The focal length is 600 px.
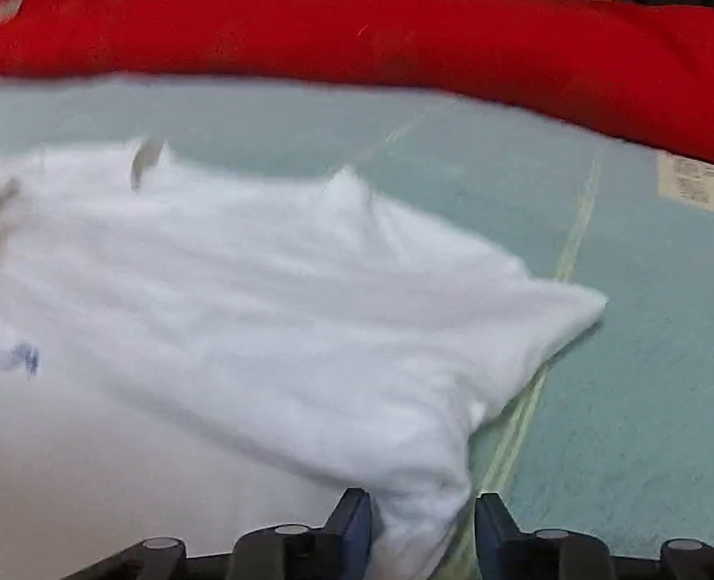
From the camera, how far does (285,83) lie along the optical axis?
65.0 cm

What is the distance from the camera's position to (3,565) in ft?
0.47

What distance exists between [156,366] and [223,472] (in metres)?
0.05

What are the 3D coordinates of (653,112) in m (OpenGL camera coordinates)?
(0.274, 0.177, -0.507)

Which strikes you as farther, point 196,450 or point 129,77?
point 129,77

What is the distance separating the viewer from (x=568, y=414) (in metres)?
0.21

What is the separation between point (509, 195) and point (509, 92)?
0.731 feet

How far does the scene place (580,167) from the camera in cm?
45.9

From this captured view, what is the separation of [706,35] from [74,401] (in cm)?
65.6

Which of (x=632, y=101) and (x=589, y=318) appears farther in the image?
(x=632, y=101)

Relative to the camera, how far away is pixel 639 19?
582mm

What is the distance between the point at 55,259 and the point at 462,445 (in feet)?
0.71

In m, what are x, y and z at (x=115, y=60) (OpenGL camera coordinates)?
(-0.316, 0.303, -0.702)

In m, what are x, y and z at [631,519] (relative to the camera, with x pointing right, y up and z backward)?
(0.088, -0.073, -0.169)

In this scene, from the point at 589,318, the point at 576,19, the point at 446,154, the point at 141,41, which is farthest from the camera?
the point at 141,41

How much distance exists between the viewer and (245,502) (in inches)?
6.62

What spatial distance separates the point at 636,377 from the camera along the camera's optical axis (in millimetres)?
233

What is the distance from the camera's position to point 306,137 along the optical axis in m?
0.48

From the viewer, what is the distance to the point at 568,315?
0.25 meters

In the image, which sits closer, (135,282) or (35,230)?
(135,282)

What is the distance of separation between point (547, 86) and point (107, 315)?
1.533 ft

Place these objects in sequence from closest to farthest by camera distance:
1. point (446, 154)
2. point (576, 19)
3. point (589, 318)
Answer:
point (589, 318) < point (446, 154) < point (576, 19)

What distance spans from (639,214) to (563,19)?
292 millimetres
